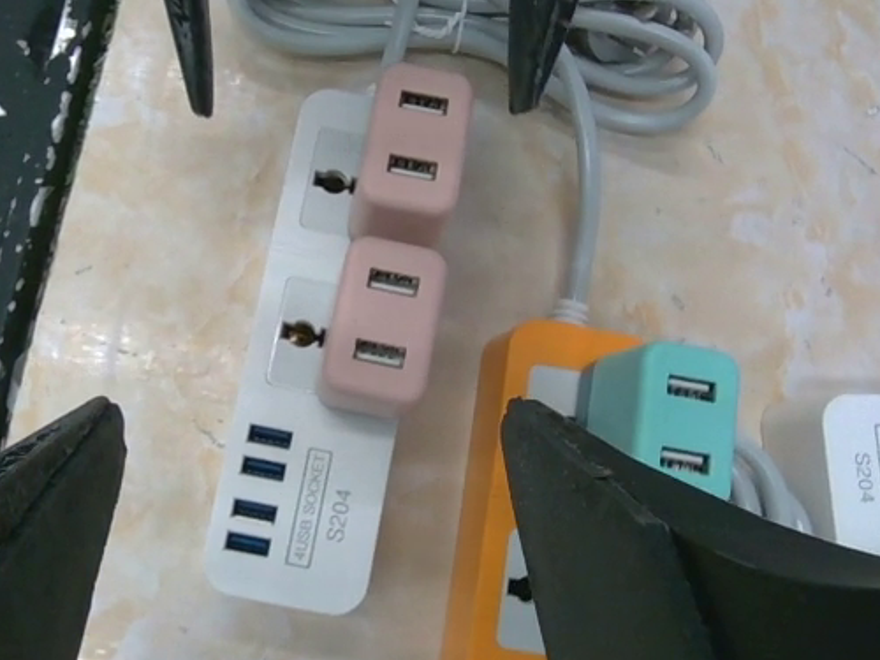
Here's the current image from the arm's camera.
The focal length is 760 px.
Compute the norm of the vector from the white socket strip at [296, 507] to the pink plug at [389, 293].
7.3cm
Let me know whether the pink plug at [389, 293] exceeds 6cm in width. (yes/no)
No
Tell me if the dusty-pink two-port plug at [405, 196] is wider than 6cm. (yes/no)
No
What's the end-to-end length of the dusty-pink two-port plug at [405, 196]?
4.5cm
